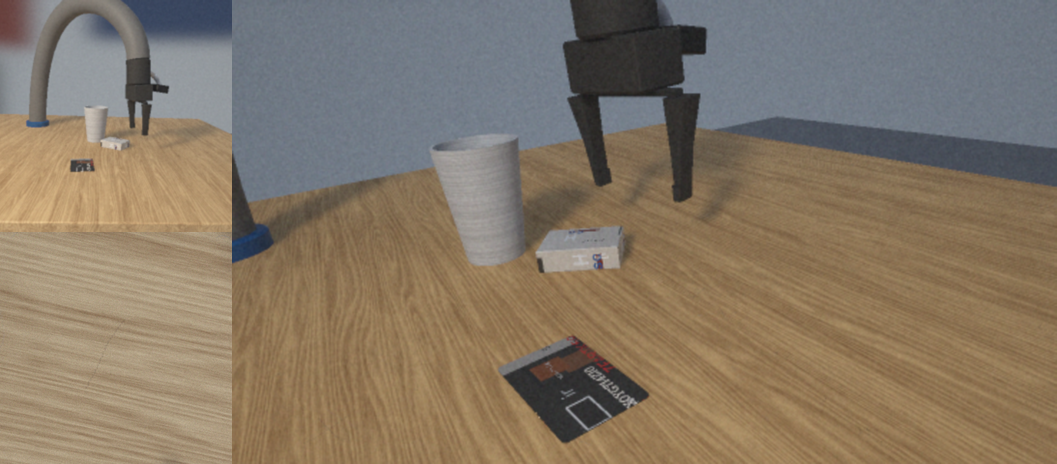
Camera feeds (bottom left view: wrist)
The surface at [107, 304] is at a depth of 16.0 cm.
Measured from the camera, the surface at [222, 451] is 16.0 cm away.
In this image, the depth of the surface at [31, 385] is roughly 16.8 cm.
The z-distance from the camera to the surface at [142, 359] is 16.1 cm.
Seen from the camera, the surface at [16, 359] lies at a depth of 16.7 cm.
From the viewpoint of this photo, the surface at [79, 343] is 16.3 cm away.
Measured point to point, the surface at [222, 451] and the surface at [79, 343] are 6.4 cm apart.
